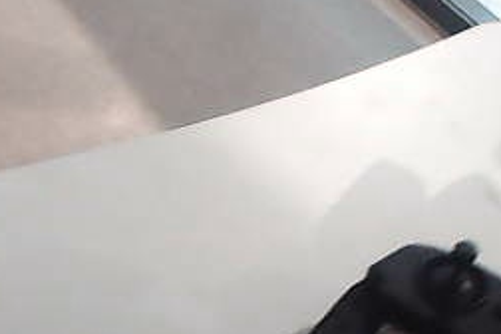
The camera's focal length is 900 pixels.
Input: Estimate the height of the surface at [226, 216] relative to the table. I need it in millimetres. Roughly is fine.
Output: ~0mm.
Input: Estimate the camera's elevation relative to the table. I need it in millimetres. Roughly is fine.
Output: ~303mm.
